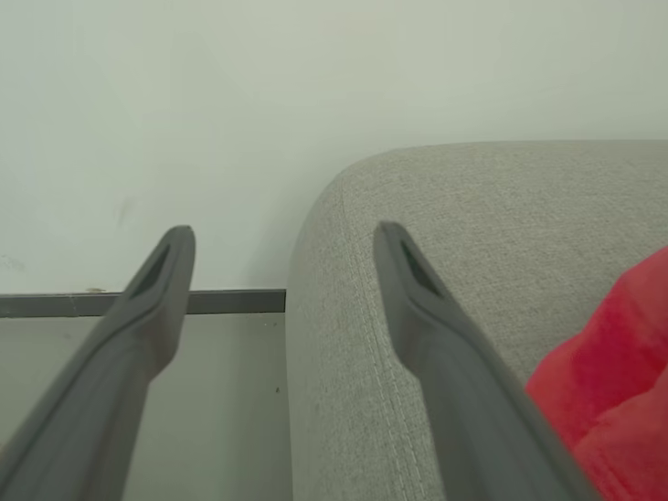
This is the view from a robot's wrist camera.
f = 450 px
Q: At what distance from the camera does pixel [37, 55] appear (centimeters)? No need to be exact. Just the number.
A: 36
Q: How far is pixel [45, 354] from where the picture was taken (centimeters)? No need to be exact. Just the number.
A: 55
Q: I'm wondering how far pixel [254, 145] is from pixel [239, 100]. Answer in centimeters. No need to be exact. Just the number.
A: 5
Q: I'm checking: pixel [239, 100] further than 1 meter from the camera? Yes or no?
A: no
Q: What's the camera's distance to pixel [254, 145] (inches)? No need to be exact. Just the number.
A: 18
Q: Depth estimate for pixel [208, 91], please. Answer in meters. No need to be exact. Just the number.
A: 0.41
